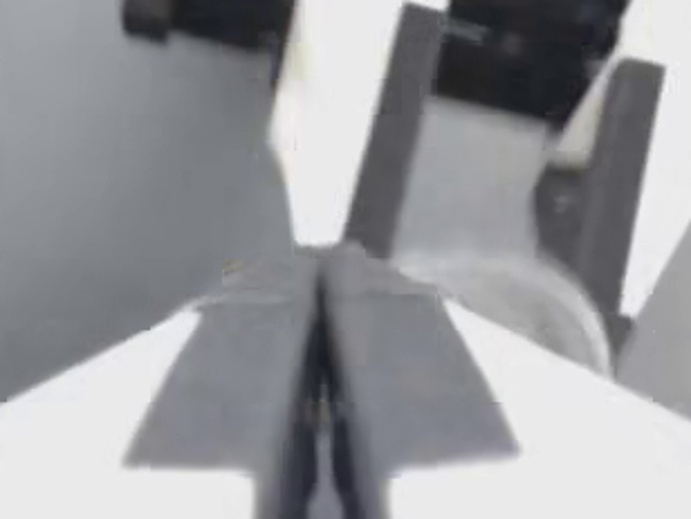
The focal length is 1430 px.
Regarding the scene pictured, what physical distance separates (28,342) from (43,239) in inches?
1.23

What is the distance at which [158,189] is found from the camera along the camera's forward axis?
1.216ft

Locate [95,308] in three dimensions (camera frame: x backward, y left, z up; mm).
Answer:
(-340, 59, -12)

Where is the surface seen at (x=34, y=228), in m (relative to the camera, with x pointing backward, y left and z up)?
(-0.349, 0.076, 0.008)

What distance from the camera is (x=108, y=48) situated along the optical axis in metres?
0.399

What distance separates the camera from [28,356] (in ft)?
1.067

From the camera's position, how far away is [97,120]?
37.9cm

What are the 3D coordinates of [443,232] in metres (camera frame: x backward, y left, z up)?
(-0.397, -0.027, 0.008)

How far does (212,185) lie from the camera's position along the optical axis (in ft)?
1.239

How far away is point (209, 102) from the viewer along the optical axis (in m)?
0.397

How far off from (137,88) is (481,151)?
10.3cm

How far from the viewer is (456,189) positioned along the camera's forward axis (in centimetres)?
41.0

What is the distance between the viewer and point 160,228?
1.190 ft

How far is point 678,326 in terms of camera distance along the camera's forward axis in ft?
1.340
